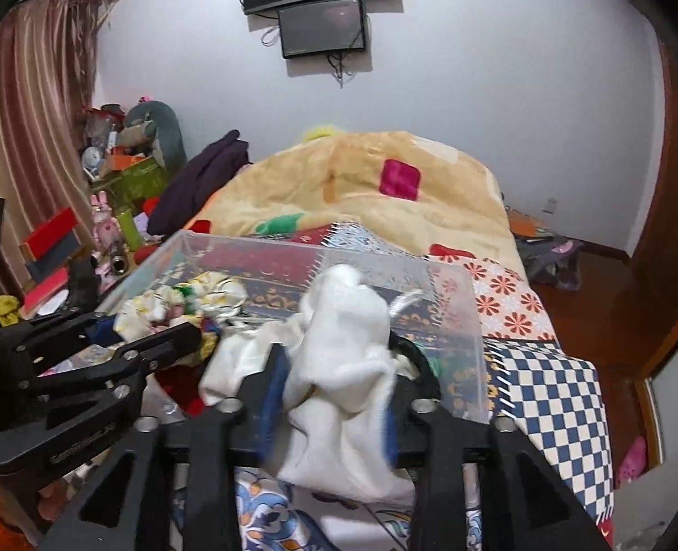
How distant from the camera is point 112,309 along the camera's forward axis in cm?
15.6

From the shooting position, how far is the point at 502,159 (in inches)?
45.82

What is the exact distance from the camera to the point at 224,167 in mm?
732

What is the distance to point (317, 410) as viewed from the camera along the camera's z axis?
0.090 m

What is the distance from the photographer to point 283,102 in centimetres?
121.2

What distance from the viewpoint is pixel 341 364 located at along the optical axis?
0.095 meters

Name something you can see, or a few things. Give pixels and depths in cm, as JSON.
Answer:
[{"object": "white drawstring pouch", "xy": [345, 343], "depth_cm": 10.1}]

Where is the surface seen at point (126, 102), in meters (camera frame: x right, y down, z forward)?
(-1.442, -1.233, 1.221)

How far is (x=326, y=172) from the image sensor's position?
22.60 inches

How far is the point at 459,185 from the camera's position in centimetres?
55.3

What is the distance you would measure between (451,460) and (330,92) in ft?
4.745

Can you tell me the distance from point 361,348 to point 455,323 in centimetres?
11.1

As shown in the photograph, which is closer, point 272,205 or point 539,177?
point 272,205

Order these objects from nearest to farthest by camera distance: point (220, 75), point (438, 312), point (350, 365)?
point (350, 365), point (438, 312), point (220, 75)

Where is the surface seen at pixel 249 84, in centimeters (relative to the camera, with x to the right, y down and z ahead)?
(-44.8, -101.3, 115.8)

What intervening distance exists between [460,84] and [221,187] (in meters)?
1.148

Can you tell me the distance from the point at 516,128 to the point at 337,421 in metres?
1.524

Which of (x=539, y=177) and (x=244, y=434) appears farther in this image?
(x=539, y=177)
